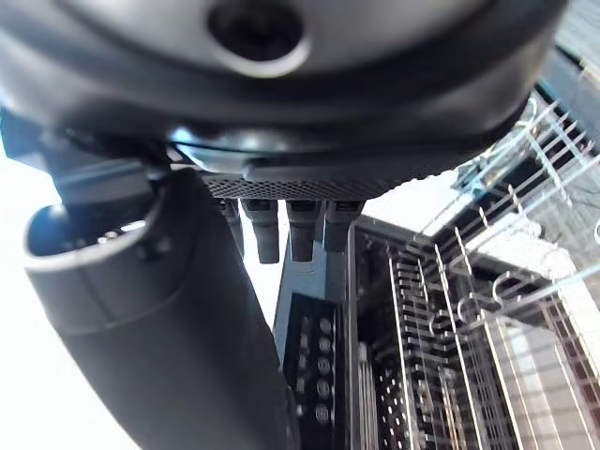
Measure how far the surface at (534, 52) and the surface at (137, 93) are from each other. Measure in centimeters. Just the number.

6.6

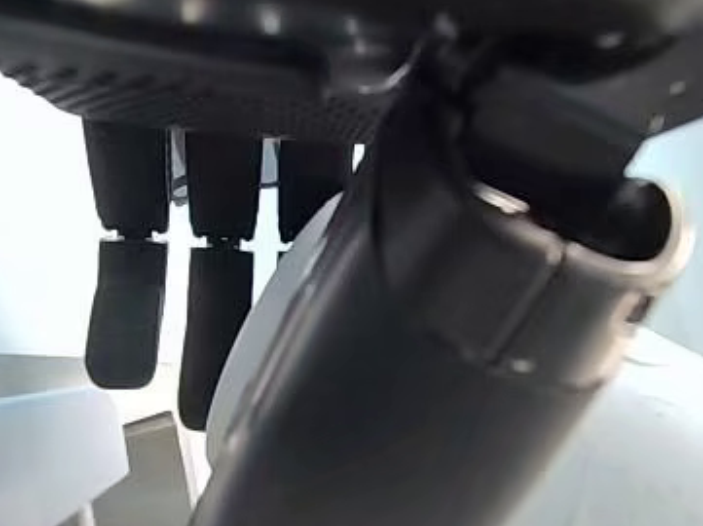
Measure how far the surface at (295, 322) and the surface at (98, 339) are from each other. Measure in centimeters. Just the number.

8.1

